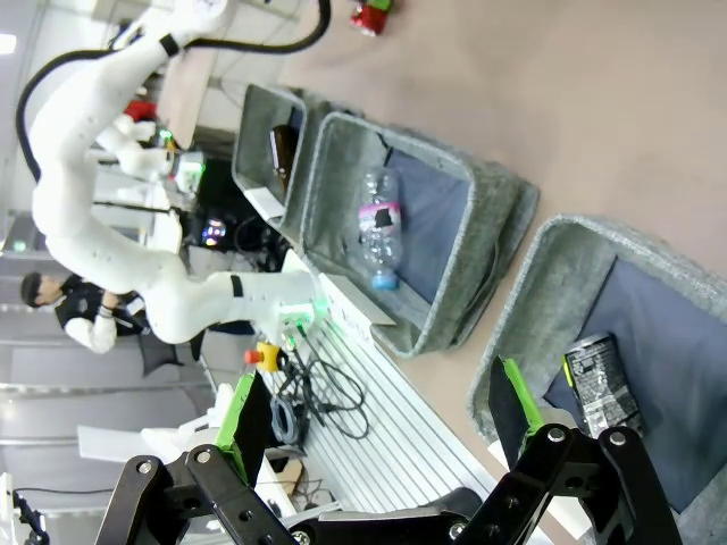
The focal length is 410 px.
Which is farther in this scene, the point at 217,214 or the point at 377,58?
the point at 217,214

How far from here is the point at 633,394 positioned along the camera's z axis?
305 millimetres

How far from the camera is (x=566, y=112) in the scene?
379 millimetres

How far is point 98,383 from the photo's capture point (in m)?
2.796

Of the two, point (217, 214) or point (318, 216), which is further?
point (217, 214)

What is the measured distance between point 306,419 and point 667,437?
85.6cm

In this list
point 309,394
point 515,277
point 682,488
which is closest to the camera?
point 682,488

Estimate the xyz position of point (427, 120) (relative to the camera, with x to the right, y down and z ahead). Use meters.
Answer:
(0.079, -0.215, 0.524)

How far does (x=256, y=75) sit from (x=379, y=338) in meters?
1.772

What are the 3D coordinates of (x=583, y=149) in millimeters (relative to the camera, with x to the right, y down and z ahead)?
(217, -133, 366)

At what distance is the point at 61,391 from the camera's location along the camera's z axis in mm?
2517

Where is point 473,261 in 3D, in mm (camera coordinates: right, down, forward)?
(103, -18, 400)

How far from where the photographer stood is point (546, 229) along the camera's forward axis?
292 mm

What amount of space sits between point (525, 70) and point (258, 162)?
0.577 m

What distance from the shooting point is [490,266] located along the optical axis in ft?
1.398

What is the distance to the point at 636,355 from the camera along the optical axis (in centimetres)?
31.5

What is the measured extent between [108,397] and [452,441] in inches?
123.26

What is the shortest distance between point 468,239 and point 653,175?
0.628 ft

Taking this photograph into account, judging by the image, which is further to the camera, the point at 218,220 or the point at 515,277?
the point at 218,220

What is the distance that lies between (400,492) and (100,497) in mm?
2489

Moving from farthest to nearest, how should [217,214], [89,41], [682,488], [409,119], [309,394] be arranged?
[89,41] > [217,214] > [309,394] > [409,119] > [682,488]

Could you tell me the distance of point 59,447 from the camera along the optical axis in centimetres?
215.3

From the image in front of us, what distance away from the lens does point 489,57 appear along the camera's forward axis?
448mm
